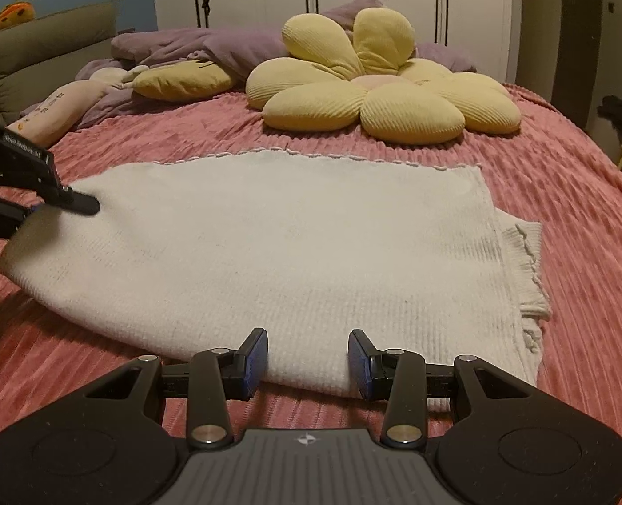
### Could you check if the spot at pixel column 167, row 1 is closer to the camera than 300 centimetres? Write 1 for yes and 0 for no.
1

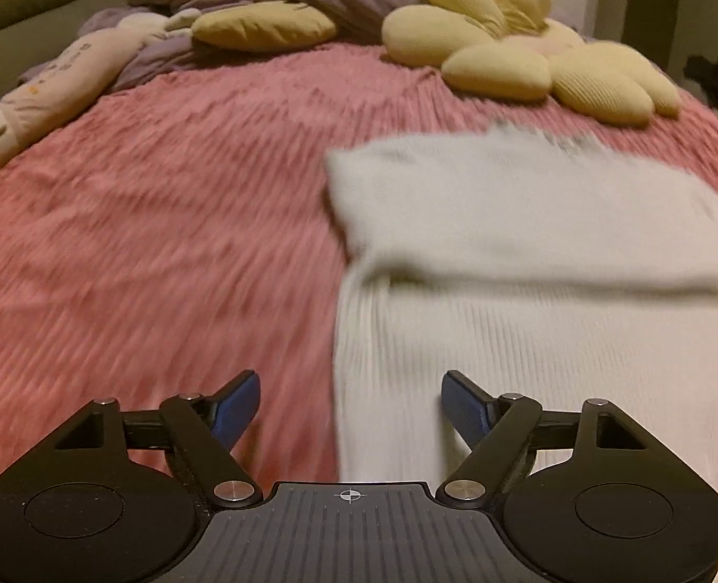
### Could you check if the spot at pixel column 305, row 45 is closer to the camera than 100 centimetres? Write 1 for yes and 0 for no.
1

